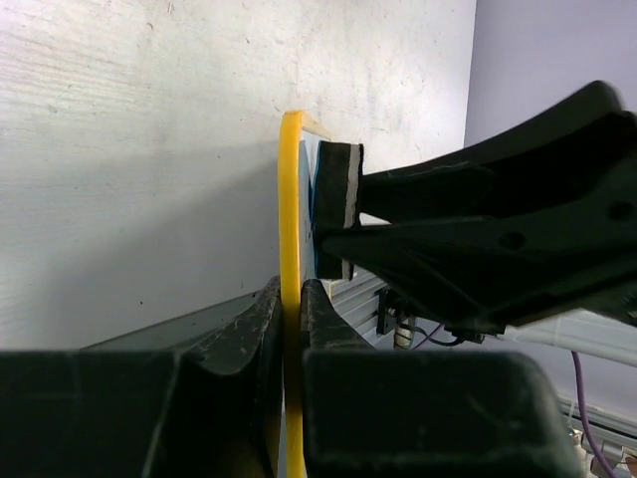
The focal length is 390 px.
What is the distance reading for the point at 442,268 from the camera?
7.24 inches

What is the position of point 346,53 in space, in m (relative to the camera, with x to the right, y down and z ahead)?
(0.037, -0.195, 0.399)

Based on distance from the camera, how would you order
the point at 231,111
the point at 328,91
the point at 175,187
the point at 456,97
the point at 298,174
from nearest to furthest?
the point at 298,174, the point at 175,187, the point at 231,111, the point at 328,91, the point at 456,97

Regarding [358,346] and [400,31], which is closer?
[358,346]

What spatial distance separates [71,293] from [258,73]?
0.207 metres

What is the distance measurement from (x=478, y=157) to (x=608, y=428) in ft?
2.631

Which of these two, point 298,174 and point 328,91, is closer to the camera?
point 298,174

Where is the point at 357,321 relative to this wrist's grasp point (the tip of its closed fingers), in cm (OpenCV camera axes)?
(6.6, 8.5, 35.7)

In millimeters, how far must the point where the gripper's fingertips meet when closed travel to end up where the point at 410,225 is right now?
60

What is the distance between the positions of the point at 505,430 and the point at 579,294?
0.163m

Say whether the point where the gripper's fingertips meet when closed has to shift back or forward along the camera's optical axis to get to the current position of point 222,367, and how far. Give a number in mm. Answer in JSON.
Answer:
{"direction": "back", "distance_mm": 83}

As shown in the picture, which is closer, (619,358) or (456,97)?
(619,358)

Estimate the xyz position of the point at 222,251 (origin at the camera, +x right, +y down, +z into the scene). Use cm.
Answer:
(-6.8, 0.7, 30.3)

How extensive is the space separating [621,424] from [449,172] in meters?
0.801

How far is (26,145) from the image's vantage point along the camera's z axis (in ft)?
0.628

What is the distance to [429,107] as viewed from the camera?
1.952 feet

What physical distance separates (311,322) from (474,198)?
134 mm

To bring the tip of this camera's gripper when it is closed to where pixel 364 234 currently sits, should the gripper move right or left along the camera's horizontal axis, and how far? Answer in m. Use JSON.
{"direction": "right", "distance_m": 0.030}

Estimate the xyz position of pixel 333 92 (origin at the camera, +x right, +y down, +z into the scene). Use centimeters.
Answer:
(2.3, -15.1, 39.1)

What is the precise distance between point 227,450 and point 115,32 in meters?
0.239

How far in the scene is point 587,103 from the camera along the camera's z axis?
0.156 metres

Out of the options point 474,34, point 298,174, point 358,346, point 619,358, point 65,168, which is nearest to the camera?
point 358,346

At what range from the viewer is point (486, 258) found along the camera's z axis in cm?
17.1

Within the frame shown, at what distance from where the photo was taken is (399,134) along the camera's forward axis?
524 mm

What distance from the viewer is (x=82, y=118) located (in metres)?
0.210

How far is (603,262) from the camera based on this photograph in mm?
141

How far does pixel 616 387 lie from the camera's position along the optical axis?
0.705 m
